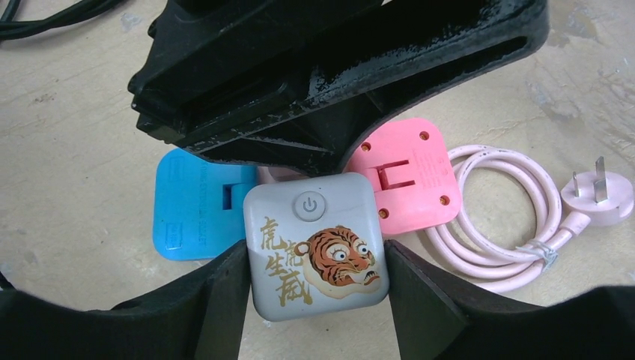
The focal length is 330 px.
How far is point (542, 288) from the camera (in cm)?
21.6
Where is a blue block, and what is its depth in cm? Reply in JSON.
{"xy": [201, 189], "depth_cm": 17.9}
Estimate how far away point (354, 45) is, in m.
0.071
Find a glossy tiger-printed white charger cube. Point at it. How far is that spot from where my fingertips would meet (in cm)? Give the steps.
Where the fingertips would meet: at (319, 242), depth: about 14.8 cm
Glossy tiger-printed white charger cube: at (311, 220), depth: about 13.3 cm
Ahead = object depth - fingertip depth = 13.3 - 14.8 = -1.5 cm
Right of the fingertips: about -0.3 cm
Down from the fingertips: about -1.1 cm
Total distance = sqrt(ahead^2 + right^2 + down^2) = sqrt((-1.5)^2 + (-0.3)^2 + (-1.1)^2) = 1.9 cm
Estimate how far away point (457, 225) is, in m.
0.224
